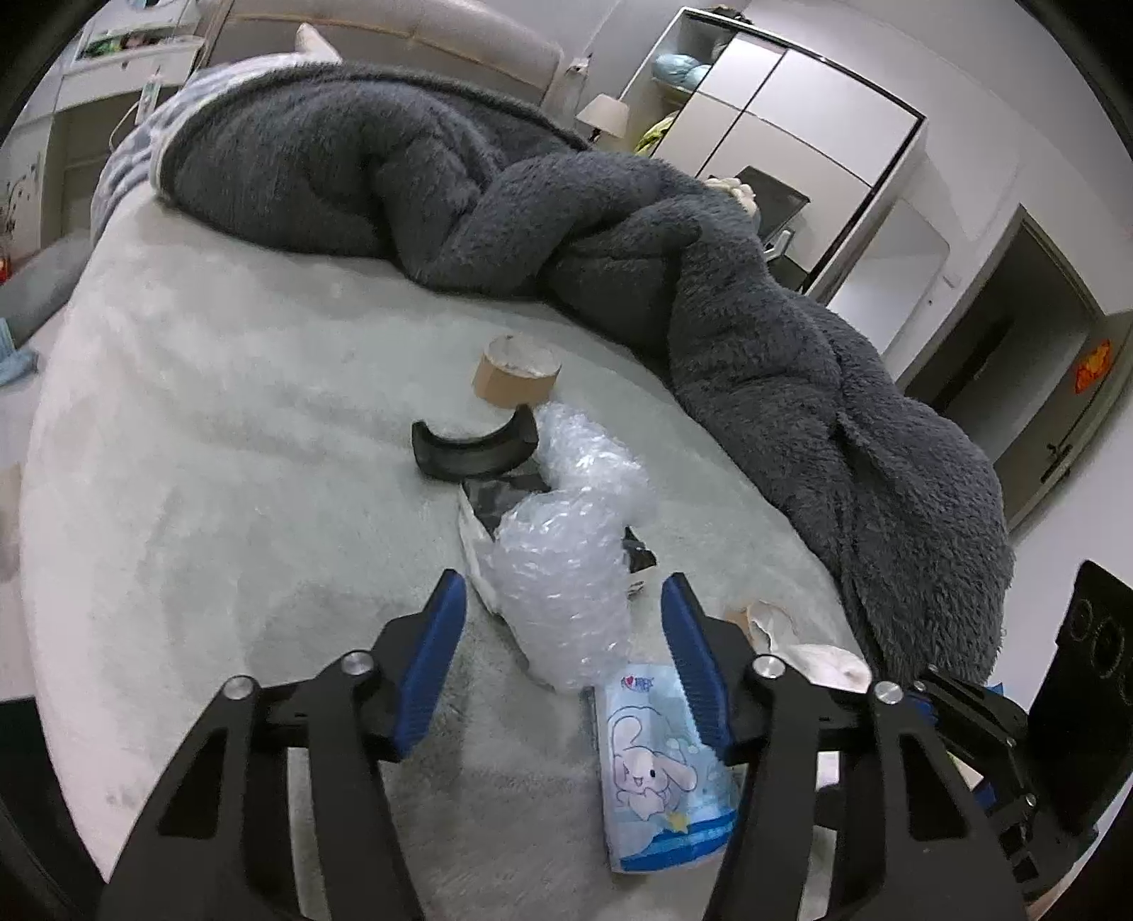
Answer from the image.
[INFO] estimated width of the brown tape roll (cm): 4.4
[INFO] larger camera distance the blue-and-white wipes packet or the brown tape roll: brown tape roll
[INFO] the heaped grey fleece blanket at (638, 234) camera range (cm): 29.0
